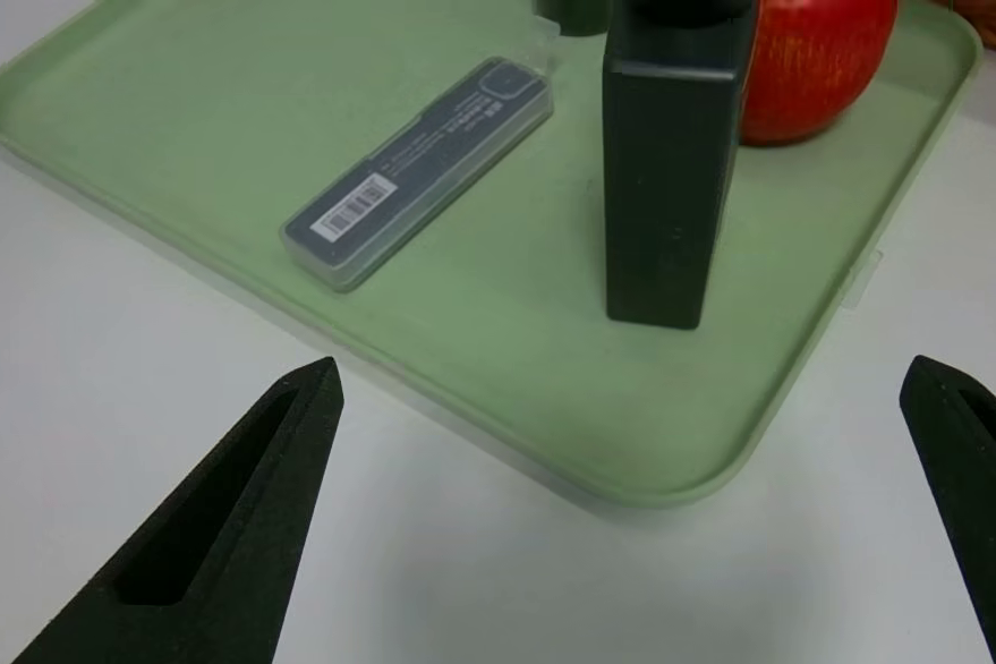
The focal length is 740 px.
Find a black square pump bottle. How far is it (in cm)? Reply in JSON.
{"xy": [678, 47], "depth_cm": 17.2}
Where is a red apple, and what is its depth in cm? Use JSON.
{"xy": [824, 37], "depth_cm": 24.4}
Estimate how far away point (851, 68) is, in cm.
25.8
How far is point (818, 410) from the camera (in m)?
0.241
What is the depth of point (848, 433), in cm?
23.6
